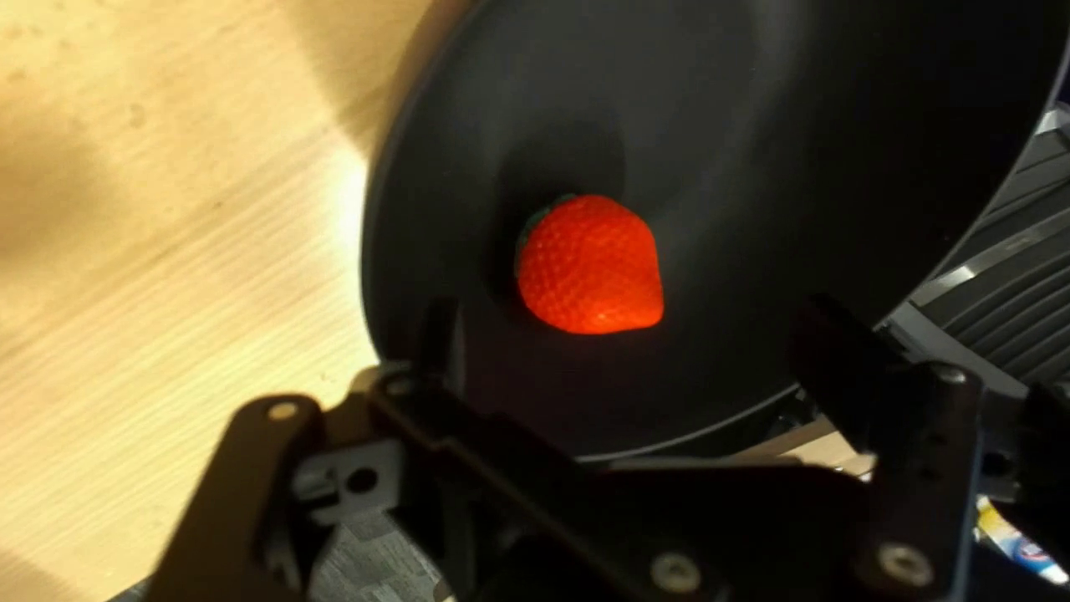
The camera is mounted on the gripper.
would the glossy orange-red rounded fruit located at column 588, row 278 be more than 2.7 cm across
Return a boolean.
true
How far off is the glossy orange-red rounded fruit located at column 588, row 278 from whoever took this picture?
17.3 cm
